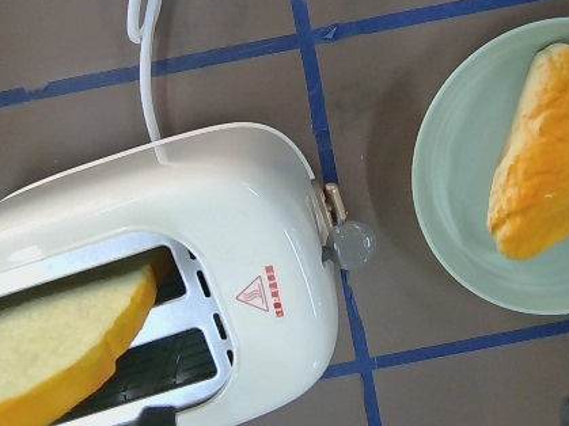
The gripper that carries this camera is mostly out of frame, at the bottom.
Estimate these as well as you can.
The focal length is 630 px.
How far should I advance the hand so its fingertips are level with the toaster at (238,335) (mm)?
About 126 mm along the axis.
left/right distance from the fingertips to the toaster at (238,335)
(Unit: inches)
Roughly 1.9 in to the left.
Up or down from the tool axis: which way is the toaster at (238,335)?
Shift down.
